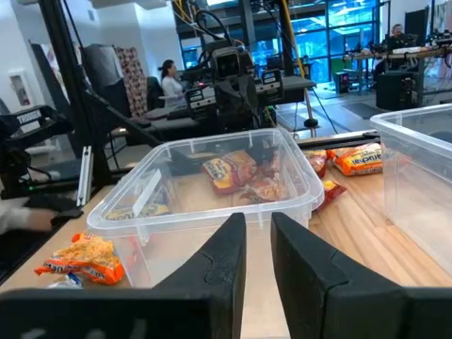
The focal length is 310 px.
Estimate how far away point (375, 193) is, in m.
0.532
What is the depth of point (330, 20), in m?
5.211
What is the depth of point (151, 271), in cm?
24.3
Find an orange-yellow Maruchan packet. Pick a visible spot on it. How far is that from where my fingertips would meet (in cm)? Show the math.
Where the fingertips would meet: at (261, 224), depth ≈ 10.9 cm
Orange-yellow Maruchan packet: at (87, 258), depth ≈ 39.6 cm
Ahead = object depth - fingertip depth = 39.6 - 10.9 = 28.7 cm
Right of the fingertips ≈ -19.9 cm
Down from the fingertips ≈ 9.4 cm
Total distance = √(ahead² + right² + down²) = √(28.7² + (-19.9)² + 9.4²) = 36.2 cm
